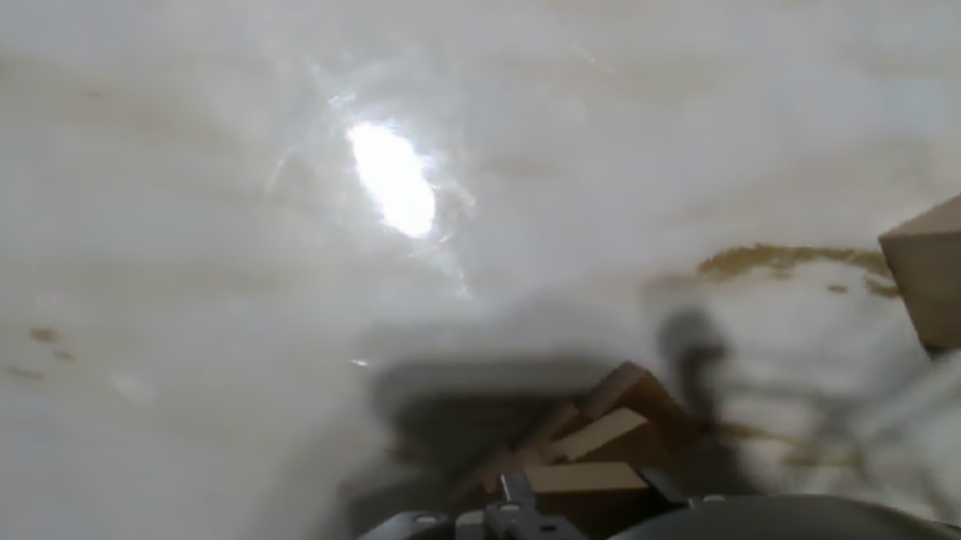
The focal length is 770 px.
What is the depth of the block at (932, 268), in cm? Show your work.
Actual span ≈ 5.5 cm
Edges: (932, 210), (932, 347)
Span in the image = 347 − 210 = 137 px
Depth = focal length × actual span / span in the image = 770 × 5.5 / 137 = 30.9 cm
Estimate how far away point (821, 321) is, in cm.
32.1
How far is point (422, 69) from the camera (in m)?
0.305
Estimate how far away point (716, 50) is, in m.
0.313
